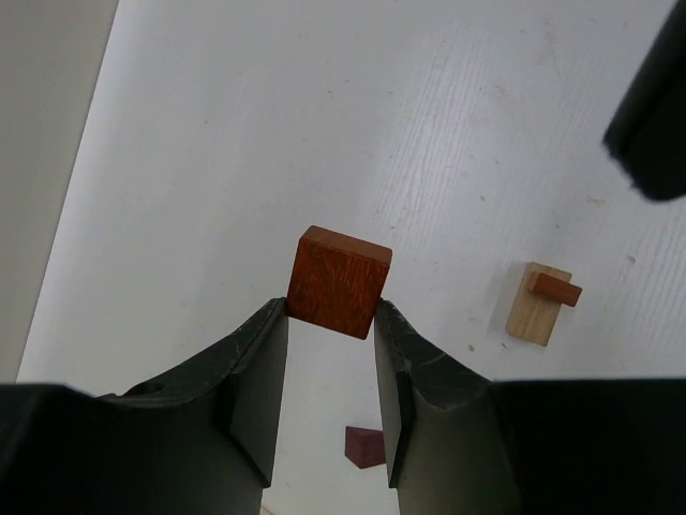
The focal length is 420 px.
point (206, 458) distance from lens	6.6 centimetres
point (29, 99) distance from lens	42.1 centimetres
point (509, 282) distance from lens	35.3 centimetres
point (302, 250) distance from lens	13.2 centimetres
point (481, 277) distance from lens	36.0 centimetres
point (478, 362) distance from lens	36.0 centimetres
